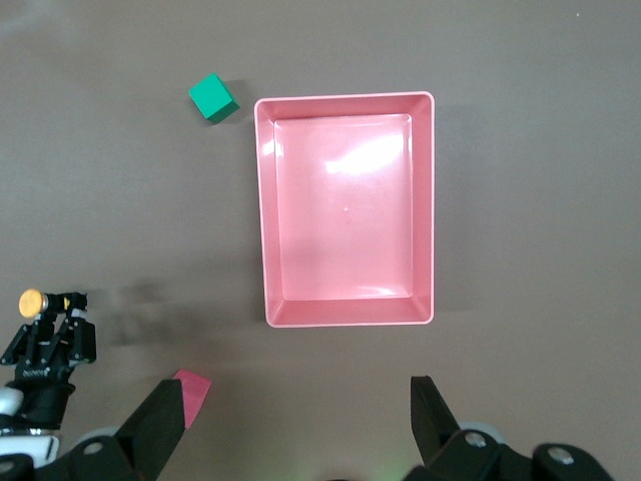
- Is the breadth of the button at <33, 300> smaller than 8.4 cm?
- Yes
